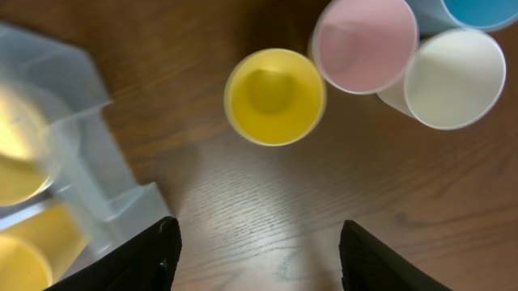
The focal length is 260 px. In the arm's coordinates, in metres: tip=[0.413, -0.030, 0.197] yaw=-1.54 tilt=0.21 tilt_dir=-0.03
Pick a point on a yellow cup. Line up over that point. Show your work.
Yellow cup: pixel (276, 85)
Going straight down, the gripper lands at: (255, 134)
Error right in the picture: about 0.022 m
Error up in the picture: about 0.054 m
Picture right, in the arm's axes = (cos(yaw), sin(yaw)) = (cos(-1.54), sin(-1.54)) = (0.031, -1.000)
Picture up, in the arm's axes = (-sin(yaw), cos(yaw)) = (1.000, 0.031)
Move = error right * picture right + error up * picture up = 0.022 * (0.031, -1.000) + 0.054 * (1.000, 0.031) = (0.055, -0.020) m
New position = tip + move = (0.413, -0.030) + (0.055, -0.020) = (0.468, -0.050) m
Distance to move = sqrt(0.055^2 + (-0.020)^2) = 0.059 m
Lined up before the move (within 0.02 m)? 0.059 >= 0.02, so no
